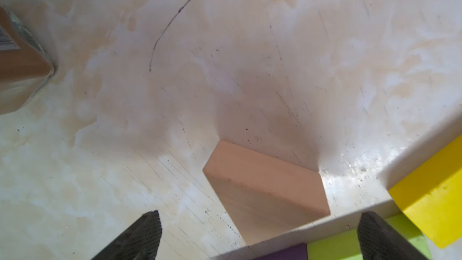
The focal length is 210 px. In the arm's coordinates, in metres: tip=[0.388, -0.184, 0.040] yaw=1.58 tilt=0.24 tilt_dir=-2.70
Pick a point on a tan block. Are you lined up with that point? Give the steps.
Tan block: pixel (266, 189)
Spot straight below the gripper: (255, 224)
Gap right in the image ≈ 0.005 m
Gap up in the image ≈ 0.017 m
Image right, in the arm's axes = (cos(yaw), sin(yaw)) = (cos(1.58), sin(1.58)) = (-0.009, 1.000)
Image up, in the arm's axes = (-sin(yaw), cos(yaw)) = (-1.000, -0.009)
Move = gap right · image right + gap up · image up = 0.005 · (-0.009, 1.000) + 0.017 · (-1.000, -0.009) = (-0.017, 0.005) m
Goal = tip + move = (0.388, -0.184) + (-0.017, 0.005) = (0.371, -0.179) m
Length of the move = √((-0.017)² + 0.005²) = 0.018 m
Lined up (within 0.02 m)? 0.018 < 0.02, so yes
